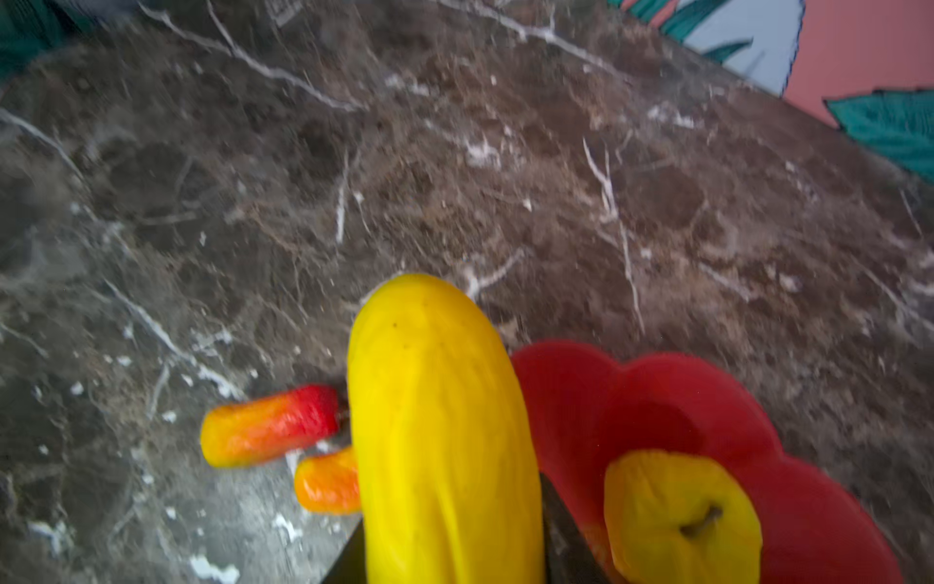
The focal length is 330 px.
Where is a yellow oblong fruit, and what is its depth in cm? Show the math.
Location: (439, 420)
Opposite edges: (353, 442), (528, 423)
Apparent size = √((528 − 353)² + (442 − 423)²) = 176 px
Actual size ≈ 4.1 cm
Depth = focal length × actual size ÷ apparent size = 330 × 4.1 ÷ 176 = 7.7 cm
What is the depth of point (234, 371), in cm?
22.7
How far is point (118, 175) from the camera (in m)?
0.278
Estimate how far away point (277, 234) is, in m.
0.262
